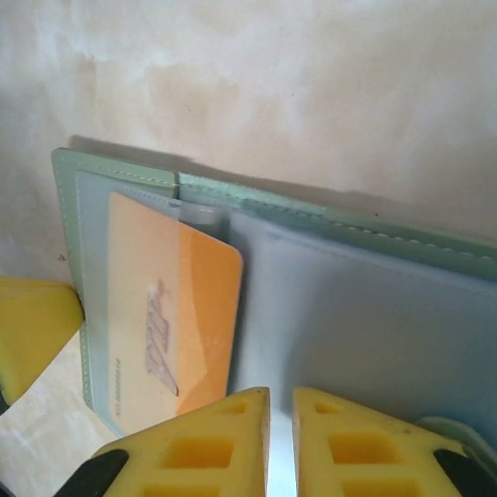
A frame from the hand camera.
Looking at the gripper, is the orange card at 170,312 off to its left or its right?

Left.

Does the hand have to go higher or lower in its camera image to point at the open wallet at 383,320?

Up.

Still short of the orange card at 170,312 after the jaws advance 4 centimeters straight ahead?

No.

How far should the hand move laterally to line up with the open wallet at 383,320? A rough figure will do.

Right: 2 centimeters.

